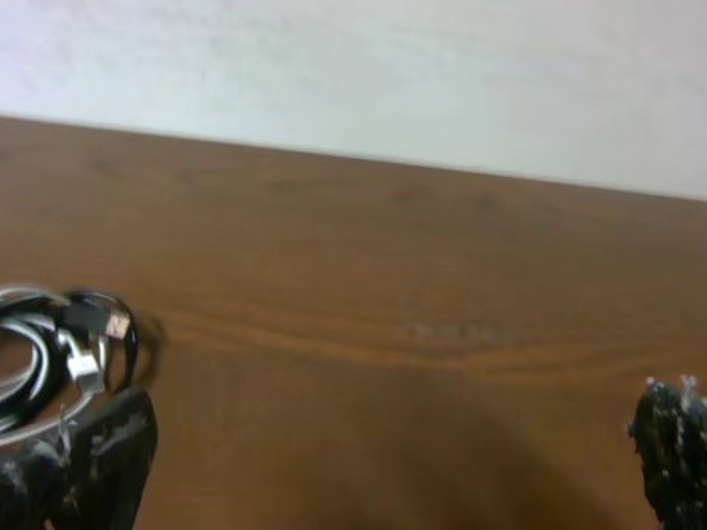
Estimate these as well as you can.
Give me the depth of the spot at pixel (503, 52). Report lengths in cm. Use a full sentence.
The z-distance from the camera to the spot at pixel (503, 52) is 51.4 centimetres.
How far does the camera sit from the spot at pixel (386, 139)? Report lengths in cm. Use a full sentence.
The z-distance from the camera to the spot at pixel (386, 139) is 57.6 centimetres.
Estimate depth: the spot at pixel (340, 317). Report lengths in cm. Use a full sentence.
The camera sees the spot at pixel (340, 317) at a depth of 36.0 centimetres.
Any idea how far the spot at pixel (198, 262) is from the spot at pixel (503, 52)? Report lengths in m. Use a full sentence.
The estimated distance from the spot at pixel (503, 52) to the spot at pixel (198, 262) is 0.389 metres.
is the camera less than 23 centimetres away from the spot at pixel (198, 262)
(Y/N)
N.
